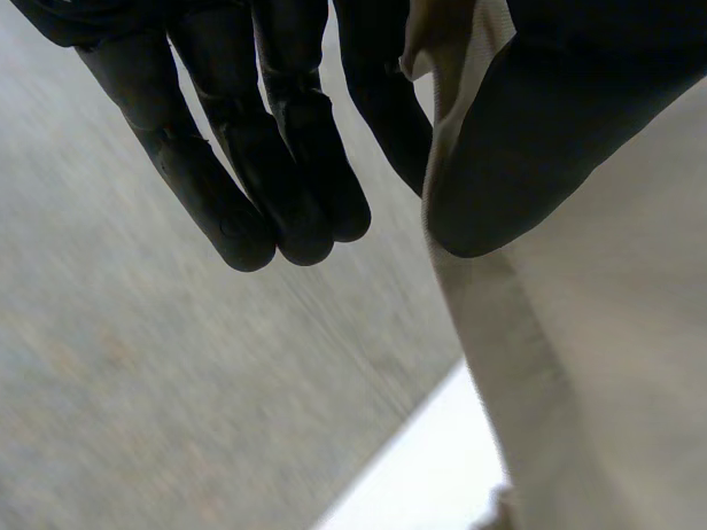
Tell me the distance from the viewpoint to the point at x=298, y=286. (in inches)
approx. 27.9 inches
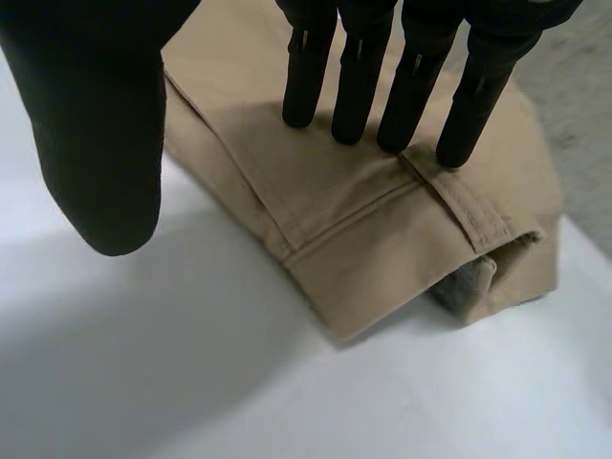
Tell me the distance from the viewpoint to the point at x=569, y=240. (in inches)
approx. 19.7 inches
